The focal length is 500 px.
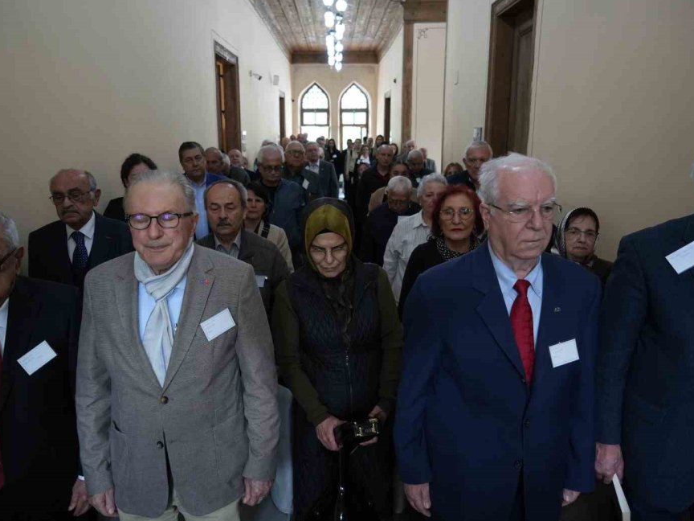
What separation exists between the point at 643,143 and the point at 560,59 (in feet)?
4.33

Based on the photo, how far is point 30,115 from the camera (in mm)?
3080

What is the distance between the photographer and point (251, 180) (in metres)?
6.37

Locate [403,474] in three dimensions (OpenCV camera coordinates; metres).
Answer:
(0.20, 0.76, 1.76)

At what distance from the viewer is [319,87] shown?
833 inches

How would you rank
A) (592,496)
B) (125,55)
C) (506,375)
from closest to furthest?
(506,375) → (592,496) → (125,55)

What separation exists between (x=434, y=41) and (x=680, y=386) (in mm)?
11194

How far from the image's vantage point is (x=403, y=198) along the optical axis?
13.6 ft

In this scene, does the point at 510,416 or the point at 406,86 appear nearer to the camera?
the point at 510,416

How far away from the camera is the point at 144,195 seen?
1593 mm

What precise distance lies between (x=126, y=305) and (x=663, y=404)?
5.92ft

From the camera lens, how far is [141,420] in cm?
164

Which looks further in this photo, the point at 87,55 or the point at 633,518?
the point at 87,55

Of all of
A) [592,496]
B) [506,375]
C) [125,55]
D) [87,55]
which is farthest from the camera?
[125,55]

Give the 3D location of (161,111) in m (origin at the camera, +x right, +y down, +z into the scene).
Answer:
(-2.03, -1.63, 5.41)

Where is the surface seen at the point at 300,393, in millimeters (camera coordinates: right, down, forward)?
(-202, 570, 2122)

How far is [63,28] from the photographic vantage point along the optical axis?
3447 millimetres

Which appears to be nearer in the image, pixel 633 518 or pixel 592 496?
pixel 633 518

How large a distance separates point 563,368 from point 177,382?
124cm

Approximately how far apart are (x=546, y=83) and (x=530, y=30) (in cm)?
108

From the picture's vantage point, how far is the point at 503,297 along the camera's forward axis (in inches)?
62.2

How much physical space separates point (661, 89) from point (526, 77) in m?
2.34

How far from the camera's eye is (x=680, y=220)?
167cm
